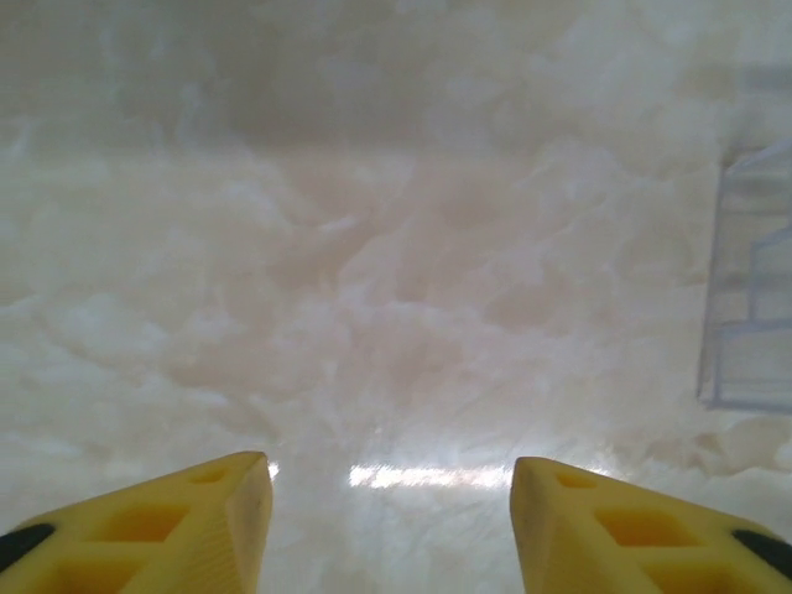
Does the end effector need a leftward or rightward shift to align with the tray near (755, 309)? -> right
